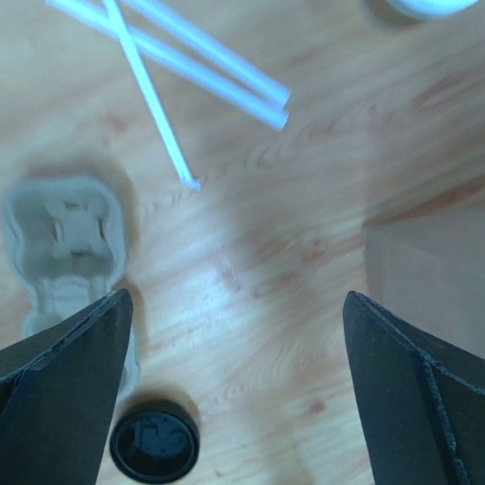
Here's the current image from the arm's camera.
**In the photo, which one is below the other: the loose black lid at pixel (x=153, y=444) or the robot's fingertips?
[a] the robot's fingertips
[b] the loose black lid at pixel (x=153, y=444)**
[b] the loose black lid at pixel (x=153, y=444)

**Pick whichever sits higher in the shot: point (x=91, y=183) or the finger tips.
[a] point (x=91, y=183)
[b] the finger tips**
[a] point (x=91, y=183)

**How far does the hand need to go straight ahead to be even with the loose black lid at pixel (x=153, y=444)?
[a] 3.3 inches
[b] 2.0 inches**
[b] 2.0 inches

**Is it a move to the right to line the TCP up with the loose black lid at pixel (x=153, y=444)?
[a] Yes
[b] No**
[b] No

